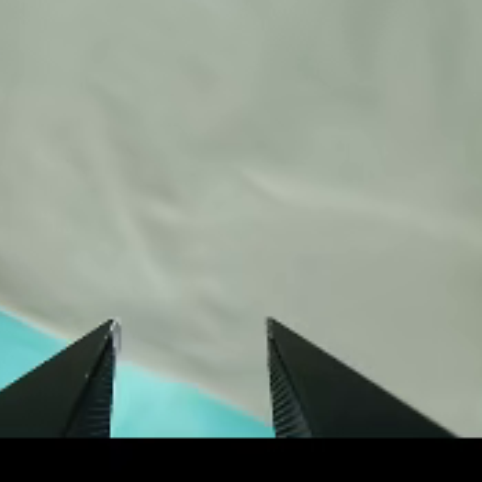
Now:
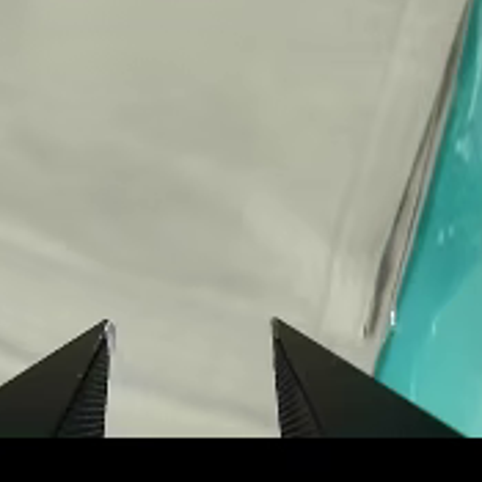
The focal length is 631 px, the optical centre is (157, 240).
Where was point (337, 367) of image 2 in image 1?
on the gripper
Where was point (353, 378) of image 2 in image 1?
on the gripper
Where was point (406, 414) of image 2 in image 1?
on the gripper
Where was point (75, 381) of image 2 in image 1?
on the gripper
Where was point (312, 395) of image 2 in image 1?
on the gripper
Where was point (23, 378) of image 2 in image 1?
on the gripper
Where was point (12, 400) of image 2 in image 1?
on the gripper
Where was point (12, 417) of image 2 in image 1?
on the gripper
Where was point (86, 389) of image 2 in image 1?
on the gripper
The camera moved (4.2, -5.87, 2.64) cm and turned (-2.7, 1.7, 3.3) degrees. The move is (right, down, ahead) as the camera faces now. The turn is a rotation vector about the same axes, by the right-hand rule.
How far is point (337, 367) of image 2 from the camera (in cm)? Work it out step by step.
In image 1: it moves with the camera, so can't triangulate
Depth: about 13.2 cm
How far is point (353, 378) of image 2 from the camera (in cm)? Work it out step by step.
In image 1: it moves with the camera, so can't triangulate
Depth: about 12.6 cm
